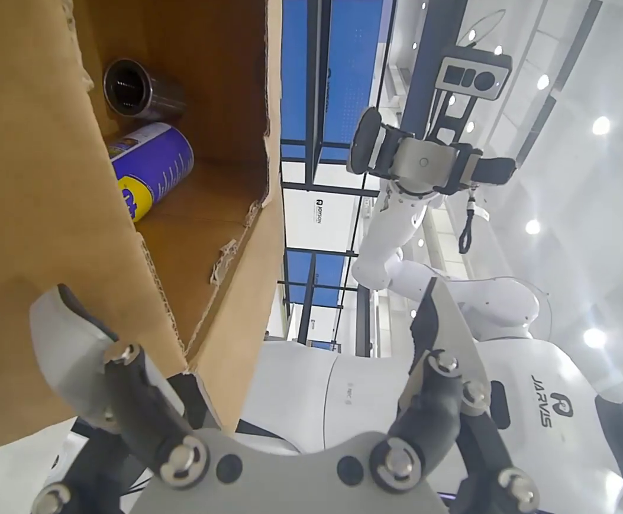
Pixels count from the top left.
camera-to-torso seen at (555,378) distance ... 41 centimetres
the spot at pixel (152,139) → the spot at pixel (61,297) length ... 24 centimetres
